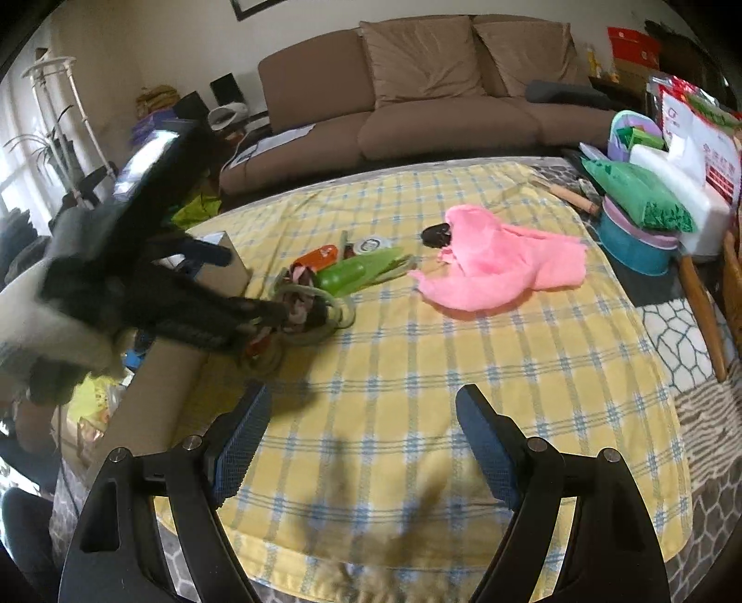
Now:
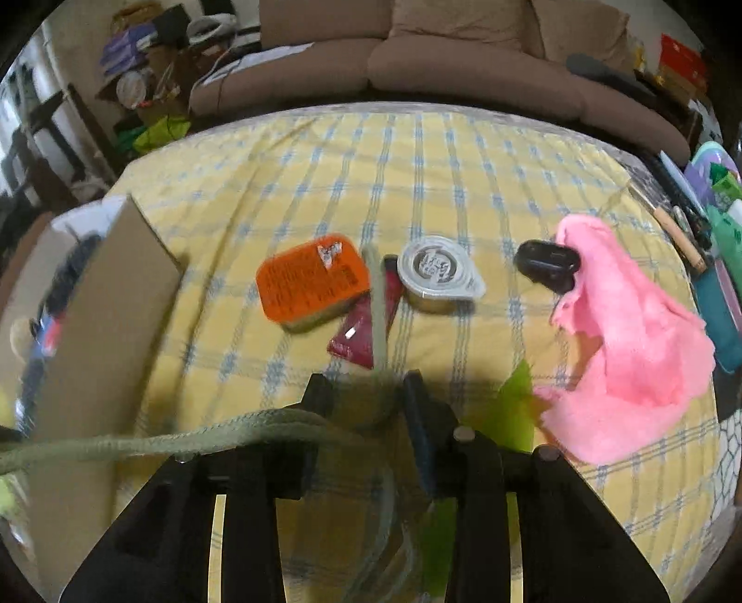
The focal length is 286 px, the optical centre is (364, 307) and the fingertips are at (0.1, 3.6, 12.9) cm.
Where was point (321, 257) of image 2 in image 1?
[321, 253]
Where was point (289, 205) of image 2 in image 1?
[307, 240]
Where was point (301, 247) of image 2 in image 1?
[312, 252]
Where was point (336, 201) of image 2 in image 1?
[332, 234]
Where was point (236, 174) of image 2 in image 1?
[274, 228]
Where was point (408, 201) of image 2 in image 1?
[368, 227]
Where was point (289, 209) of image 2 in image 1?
[307, 241]
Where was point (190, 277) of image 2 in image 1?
[255, 276]
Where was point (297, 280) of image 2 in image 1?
[310, 263]
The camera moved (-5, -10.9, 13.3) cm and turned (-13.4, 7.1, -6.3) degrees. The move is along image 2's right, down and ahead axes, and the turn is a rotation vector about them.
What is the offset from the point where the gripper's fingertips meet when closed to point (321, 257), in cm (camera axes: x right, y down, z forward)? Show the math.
In image 1: (321, 253)
Lens distortion: small
With the camera's turn undone = (321, 253) rotated by (13.4, -7.1, 6.3) degrees = (290, 169)
Parallax in y = 169 − 257 = -88 px
Pixels from centre = 169 − 307 = -138 px
Depth = (focal length × move down − pixels from centre × move ahead) ÷ parallax = (286 × (-10.9) − (-138) × 13.3) ÷ (-88) = (-3117.4 − (-1835.4)) ÷ (-88) = -1282 ÷ (-88) = 14.6 cm
Right of the camera = (x − centre x) × depth ÷ focal length = (321 − 364) × 14.6 ÷ 286 = -2.2 cm
Down from the camera = (y − centre y) × depth ÷ focal length = (257 − 307) × 14.6 ÷ 286 = -2.6 cm
From the fingertips = (right, down, depth) − fingertips = (-2.2, -2.6, 14.6) − (0.1, 3.6, 12.9) = (-2.3, -6.2, 1.7) cm
Between the fingers? no
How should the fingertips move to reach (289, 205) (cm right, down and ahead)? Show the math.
In image 1: (307, 240)
Lens distortion: small
With the camera's turn undone = (307, 240) rotated by (13.4, -7.1, 6.3) degrees = (274, 151)
Parallax in y = 151 − 205 = -54 px
Pixels from centre = 151 − 307 = -156 px
Depth = (focal length × move down − pixels from centre × move ahead) ÷ parallax = (286 × (-10.9) − (-156) × 13.3) ÷ (-54) = (-3117.4 − (-2074.8)) ÷ (-54) = -1042.6 ÷ (-54) = 19.3 cm
Right of the camera ≈ -5.5 cm
Down from the camera ≈ -7.5 cm
From the fingertips = (right, down, depth) − fingertips = (-5.5, -7.5, 19.3) − (0.1, 3.6, 12.9) = (-5.6, -11.1, 6.4) cm
Between the fingers? no
